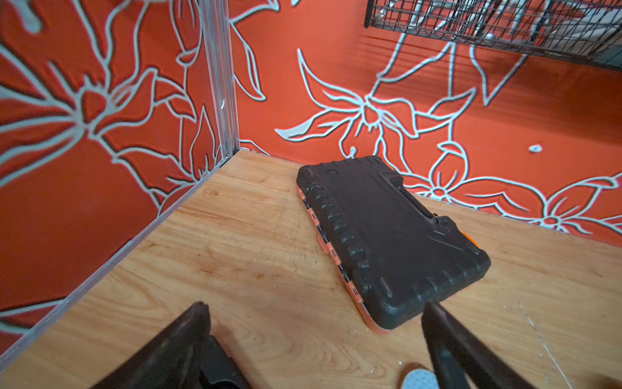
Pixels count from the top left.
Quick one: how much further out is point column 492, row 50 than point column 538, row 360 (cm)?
In this image, point column 492, row 50 is behind point column 538, row 360 by roughly 9.7 centimetres.
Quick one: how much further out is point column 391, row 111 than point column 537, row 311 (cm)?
In this image, point column 391, row 111 is behind point column 537, row 311 by roughly 13.1 centimetres.
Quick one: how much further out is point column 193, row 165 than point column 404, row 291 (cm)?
In this image, point column 193, row 165 is behind point column 404, row 291 by roughly 22.3 centimetres.
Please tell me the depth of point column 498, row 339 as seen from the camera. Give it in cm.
The distance between the camera and point column 498, row 339 comes out to 26.6 centimetres.
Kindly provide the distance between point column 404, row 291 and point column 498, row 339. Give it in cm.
Point column 404, row 291 and point column 498, row 339 sit about 14.7 centimetres from each other.
